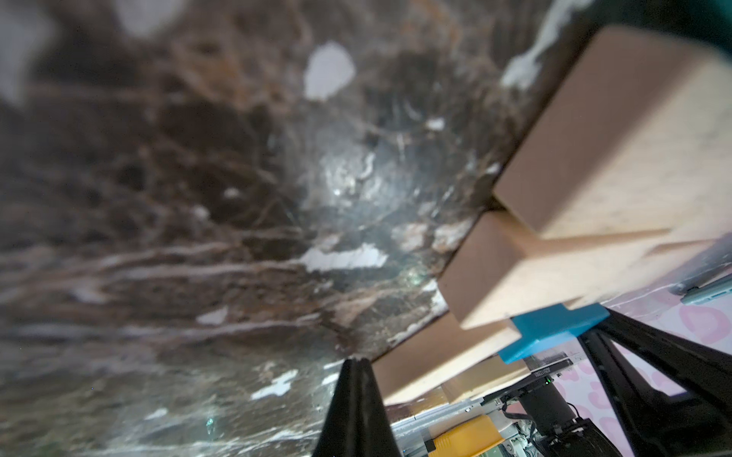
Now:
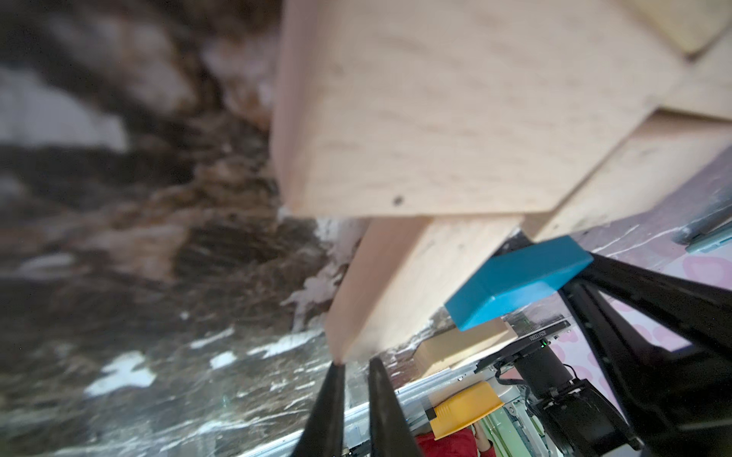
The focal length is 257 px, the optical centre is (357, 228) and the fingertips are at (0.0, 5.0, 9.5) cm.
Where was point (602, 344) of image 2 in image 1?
[613, 385]
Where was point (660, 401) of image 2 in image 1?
[660, 436]
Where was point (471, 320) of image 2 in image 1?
[515, 356]
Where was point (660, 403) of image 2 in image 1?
[661, 438]
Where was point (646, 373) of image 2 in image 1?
[648, 412]
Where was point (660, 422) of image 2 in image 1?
[660, 453]
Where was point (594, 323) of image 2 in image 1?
[607, 367]
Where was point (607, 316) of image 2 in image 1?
[618, 361]
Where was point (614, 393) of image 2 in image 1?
[623, 427]
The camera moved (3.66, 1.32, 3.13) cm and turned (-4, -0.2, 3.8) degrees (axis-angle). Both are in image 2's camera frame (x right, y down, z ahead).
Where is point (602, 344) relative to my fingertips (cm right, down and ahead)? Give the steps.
Same point in image 1: (613, 385)
Lens distortion: small, but non-square pixels can throw off triangulation
Depth ~ 12.0 cm
Right of the camera ~ 11.5 cm
Down from the camera ~ 5.1 cm
From the fingertips = (right, down, depth) - fingertips = (11.5, 5.1, 12.0) - (0.0, 5.0, 9.5) = (11.5, 0.1, 2.5) cm
Would closing now pinch that exact spot? no
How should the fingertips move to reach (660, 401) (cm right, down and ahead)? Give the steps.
Same point in image 1: (660, 436)
Lens distortion: small, but non-square pixels can throw off triangulation
Depth ~ 10.5 cm
Right of the camera ~ 12.4 cm
Down from the camera ~ 6.6 cm
From the fingertips = (right, down, depth) - fingertips = (12.4, 6.6, 10.5) - (0.0, 5.0, 9.5) = (12.4, 1.6, 1.0) cm
Would closing now pinch that exact spot? no
